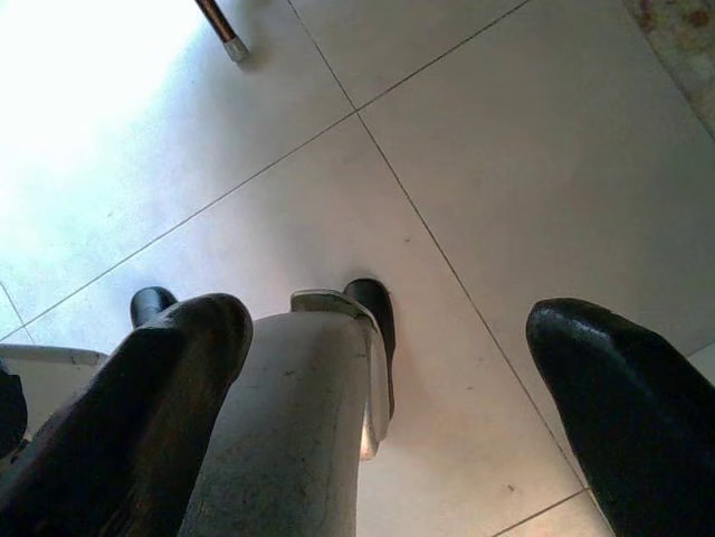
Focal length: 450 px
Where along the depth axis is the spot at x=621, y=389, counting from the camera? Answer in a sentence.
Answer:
The spot at x=621, y=389 sits 7.0 cm from the camera.
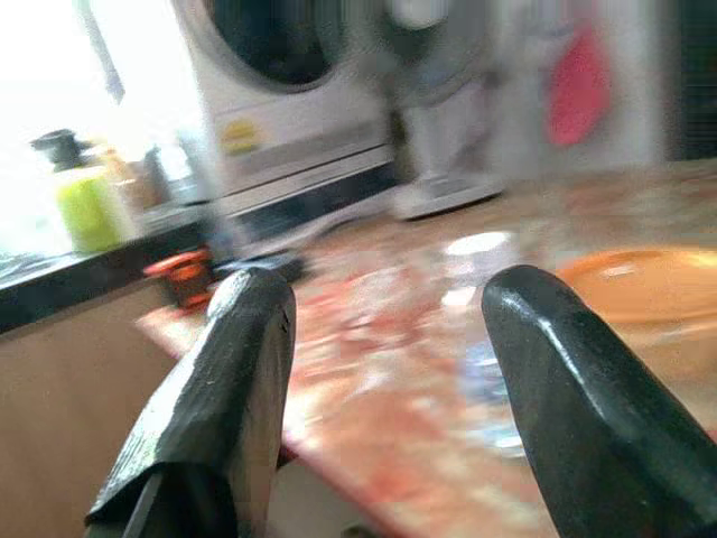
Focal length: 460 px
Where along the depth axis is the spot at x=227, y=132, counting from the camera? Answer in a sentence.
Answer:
The spot at x=227, y=132 sits 113.7 cm from the camera.
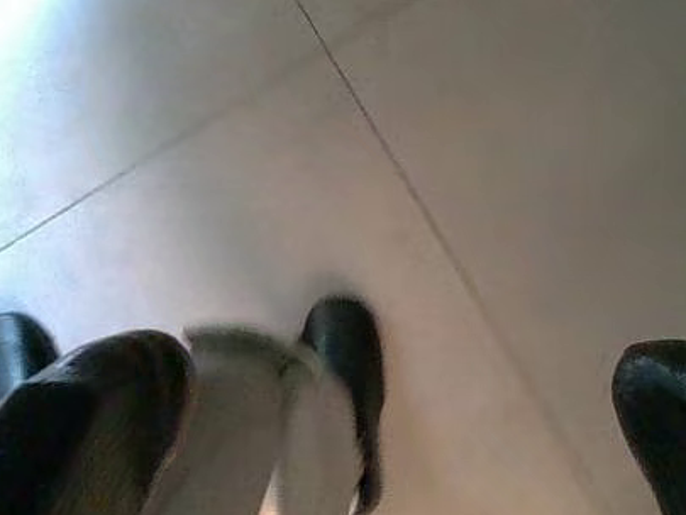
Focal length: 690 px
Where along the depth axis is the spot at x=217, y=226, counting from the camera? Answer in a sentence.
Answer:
The spot at x=217, y=226 sits 62.4 cm from the camera.
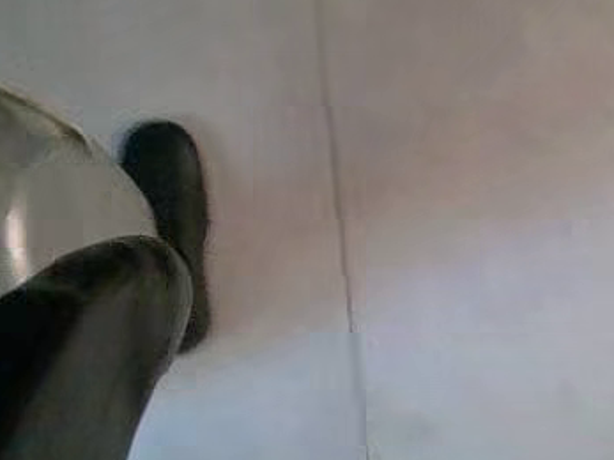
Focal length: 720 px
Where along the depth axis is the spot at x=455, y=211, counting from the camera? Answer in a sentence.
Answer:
The spot at x=455, y=211 sits 62.6 cm from the camera.
